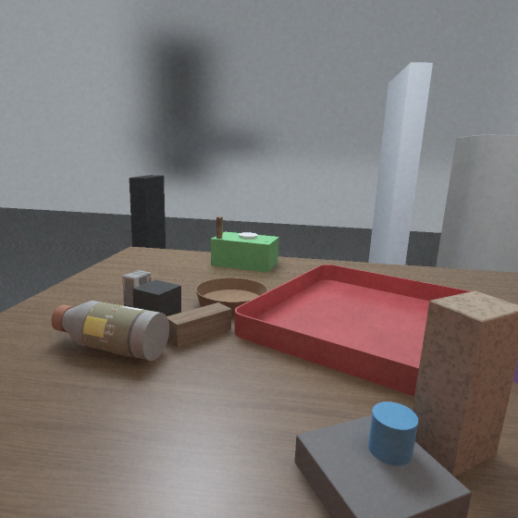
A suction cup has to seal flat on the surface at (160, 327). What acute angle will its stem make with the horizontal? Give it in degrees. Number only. 0
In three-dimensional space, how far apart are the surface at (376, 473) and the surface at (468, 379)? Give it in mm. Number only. 86
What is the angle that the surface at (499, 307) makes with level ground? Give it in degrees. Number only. 0
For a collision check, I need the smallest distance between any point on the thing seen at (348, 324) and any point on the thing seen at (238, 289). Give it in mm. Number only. 5
